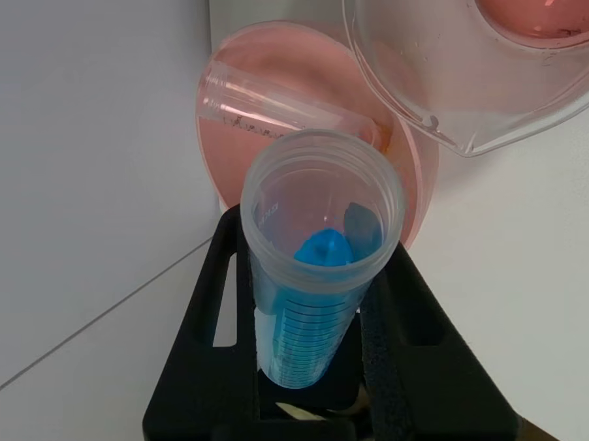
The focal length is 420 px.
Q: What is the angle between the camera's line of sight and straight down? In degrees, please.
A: 52°
